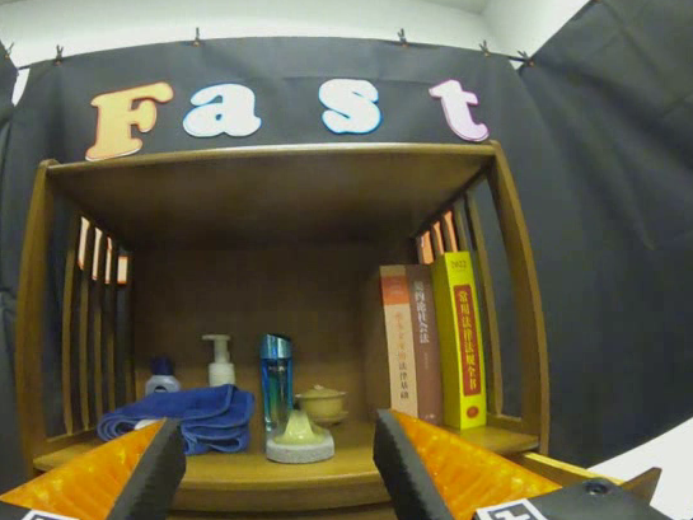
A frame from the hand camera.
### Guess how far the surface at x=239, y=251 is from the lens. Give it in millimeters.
approximately 788 mm

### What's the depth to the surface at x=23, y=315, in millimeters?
approximately 368 mm

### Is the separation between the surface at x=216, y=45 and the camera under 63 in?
yes

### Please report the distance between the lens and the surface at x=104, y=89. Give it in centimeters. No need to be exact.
approximately 95 cm

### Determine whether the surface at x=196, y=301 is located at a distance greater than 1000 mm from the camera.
no

